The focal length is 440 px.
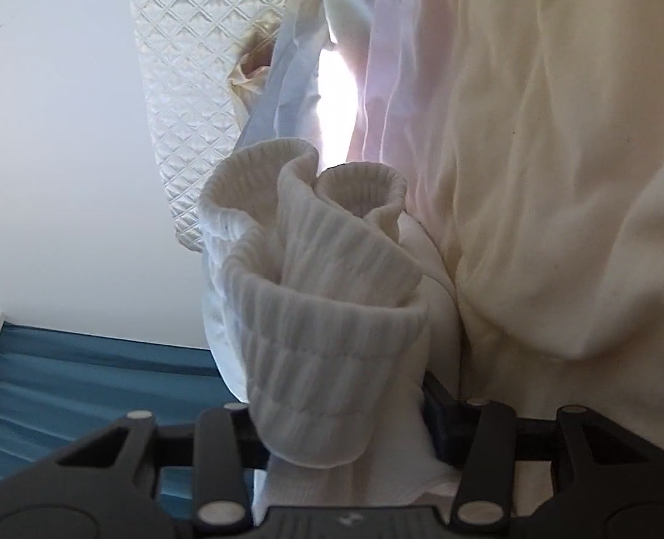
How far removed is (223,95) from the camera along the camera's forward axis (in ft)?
2.702

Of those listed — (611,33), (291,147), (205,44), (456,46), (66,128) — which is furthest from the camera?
(66,128)

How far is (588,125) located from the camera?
8.4 cm

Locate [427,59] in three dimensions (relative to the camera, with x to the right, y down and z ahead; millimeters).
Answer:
(49, -111, 212)

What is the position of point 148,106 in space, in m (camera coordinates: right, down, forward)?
(-0.410, -0.364, 0.882)

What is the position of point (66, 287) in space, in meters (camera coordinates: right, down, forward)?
(-1.176, 0.073, 1.706)

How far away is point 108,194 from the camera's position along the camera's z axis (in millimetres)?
1222

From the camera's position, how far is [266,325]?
0.277 ft

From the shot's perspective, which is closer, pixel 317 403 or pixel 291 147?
pixel 317 403

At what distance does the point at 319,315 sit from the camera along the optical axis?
82 mm

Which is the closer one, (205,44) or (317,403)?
(317,403)

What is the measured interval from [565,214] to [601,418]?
4.9cm

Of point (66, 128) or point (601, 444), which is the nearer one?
point (601, 444)

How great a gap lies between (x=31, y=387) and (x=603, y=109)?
2.526 m

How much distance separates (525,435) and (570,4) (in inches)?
4.12

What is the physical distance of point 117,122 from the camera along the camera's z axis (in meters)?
0.988

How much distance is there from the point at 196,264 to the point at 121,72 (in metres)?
0.781

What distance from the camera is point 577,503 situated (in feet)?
0.170

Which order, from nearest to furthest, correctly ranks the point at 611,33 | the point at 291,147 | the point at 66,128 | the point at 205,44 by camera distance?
1. the point at 611,33
2. the point at 291,147
3. the point at 205,44
4. the point at 66,128

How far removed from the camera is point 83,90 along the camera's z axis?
0.900 m

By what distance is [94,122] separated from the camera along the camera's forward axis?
3.234 feet

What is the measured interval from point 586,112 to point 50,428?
239.9cm

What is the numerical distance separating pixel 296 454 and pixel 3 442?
2480mm
